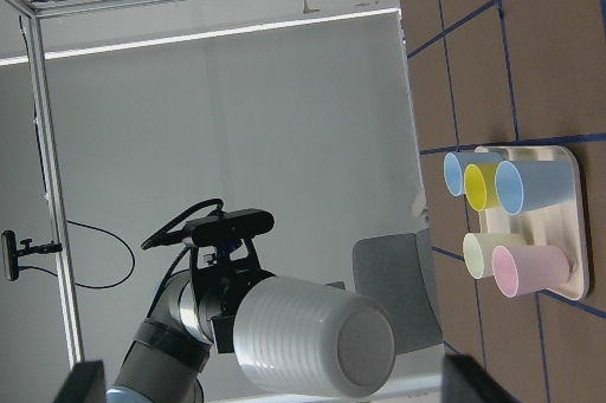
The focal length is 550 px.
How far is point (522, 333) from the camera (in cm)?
96.1
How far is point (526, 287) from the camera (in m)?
0.787
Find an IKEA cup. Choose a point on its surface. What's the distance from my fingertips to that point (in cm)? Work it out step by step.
Where the fingertips would meet: pixel (270, 370), depth ≈ 16.0 cm
IKEA cup: pixel (526, 270), depth ≈ 78.1 cm
Ahead = object depth − fingertip depth = 78.1 − 16.0 = 62.1 cm
Right of the fingertips ≈ 40.9 cm
Down from the fingertips ≈ 8.1 cm
Distance = √(ahead² + right² + down²) = √(62.1² + 40.9² + 8.1²) = 74.8 cm
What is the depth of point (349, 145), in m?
2.537
